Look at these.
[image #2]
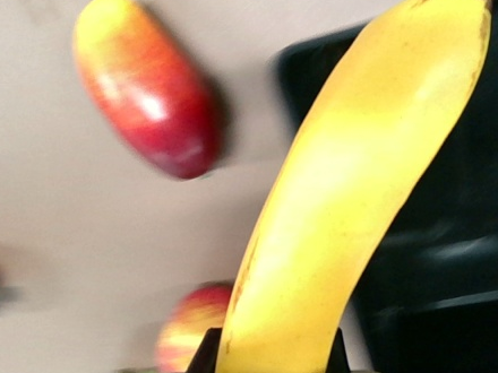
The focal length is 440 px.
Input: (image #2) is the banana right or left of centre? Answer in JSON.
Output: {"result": "right"}
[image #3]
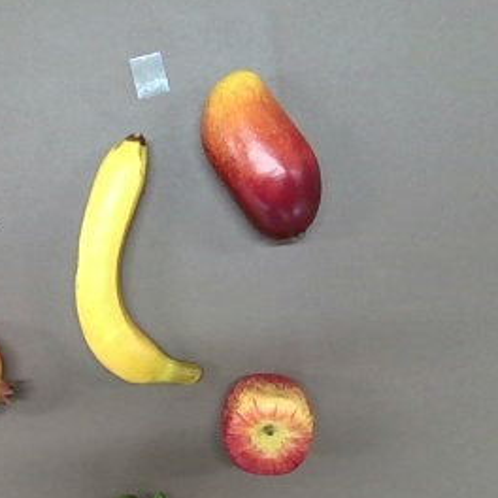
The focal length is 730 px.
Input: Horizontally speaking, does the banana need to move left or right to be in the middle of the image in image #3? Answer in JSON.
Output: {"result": "right"}
